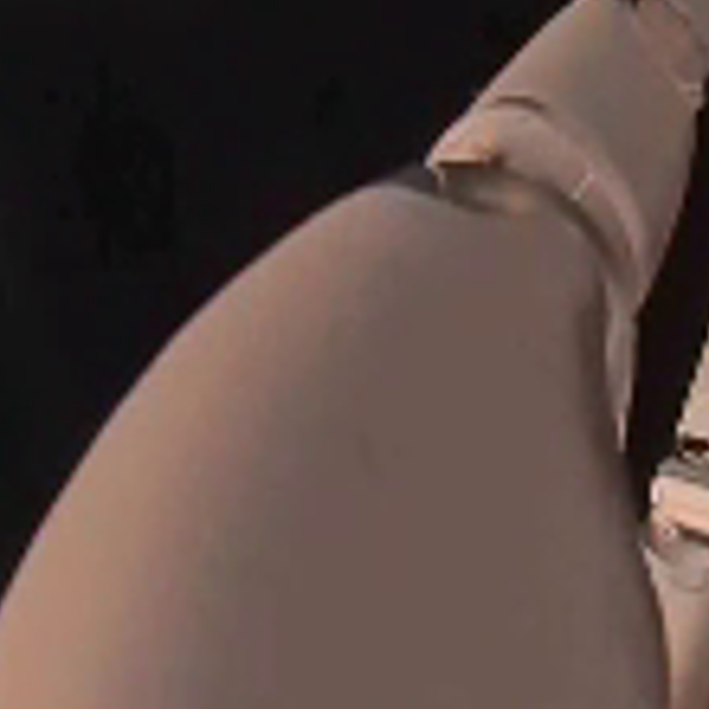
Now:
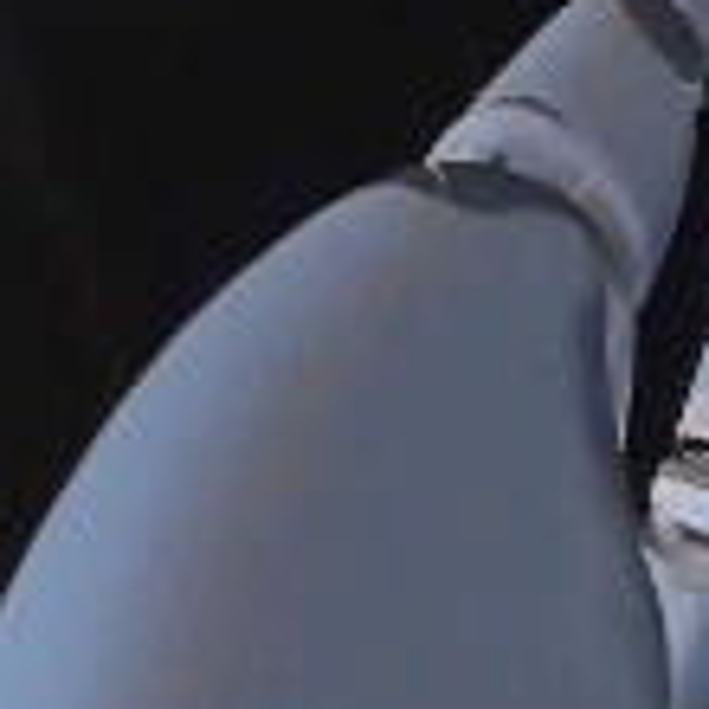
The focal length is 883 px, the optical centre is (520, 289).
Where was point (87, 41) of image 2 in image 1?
[37, 90]
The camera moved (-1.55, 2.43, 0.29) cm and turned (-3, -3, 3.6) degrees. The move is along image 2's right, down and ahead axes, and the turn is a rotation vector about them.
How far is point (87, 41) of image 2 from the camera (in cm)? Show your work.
Same point in image 1: (37, 90)
Lens distortion: too large to triangulate
Estimated depth ≈ 73.7 cm
